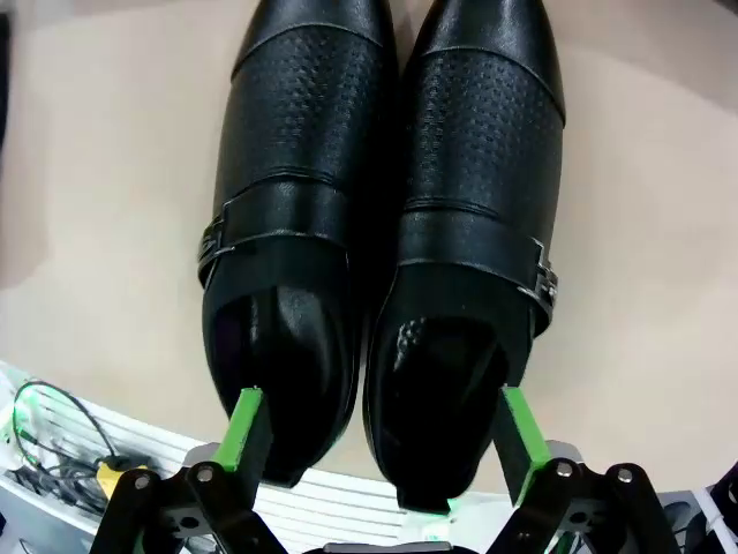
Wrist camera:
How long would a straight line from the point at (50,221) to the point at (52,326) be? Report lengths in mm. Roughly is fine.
92 millimetres
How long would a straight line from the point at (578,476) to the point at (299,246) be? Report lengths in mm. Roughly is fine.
115 millimetres
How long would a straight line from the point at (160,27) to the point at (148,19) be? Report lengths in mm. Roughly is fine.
13 millimetres
